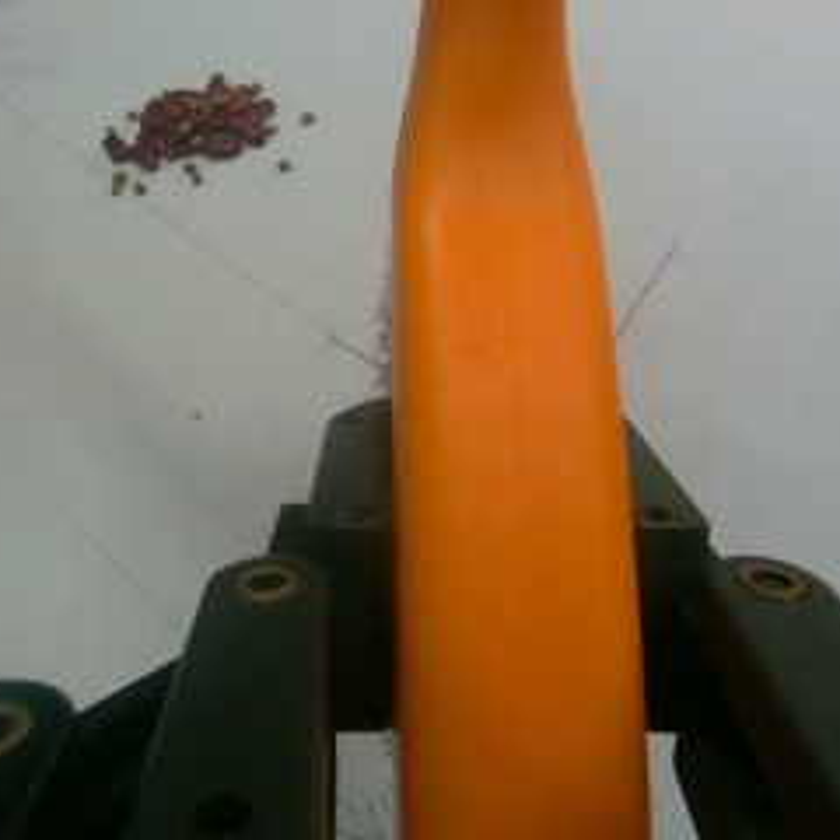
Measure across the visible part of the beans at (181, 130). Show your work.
Actual size ≈ 6.6 cm
Edges: (110, 156), (272, 98)
Size in the image = √((272 − 110)² + (156 − 98)²) = 172 px
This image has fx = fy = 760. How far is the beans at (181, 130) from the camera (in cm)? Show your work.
Depth = focal length × actual size ÷ size in the image = 760 × 6.6 ÷ 172 = 29.2 cm
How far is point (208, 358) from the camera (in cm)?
23.9
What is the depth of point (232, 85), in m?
0.31
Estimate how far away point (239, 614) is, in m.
0.07
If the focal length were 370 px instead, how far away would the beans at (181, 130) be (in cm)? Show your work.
Depth = focal length × actual size ÷ size in the image = 370 × 6.6 ÷ 172 = 14.2 cm
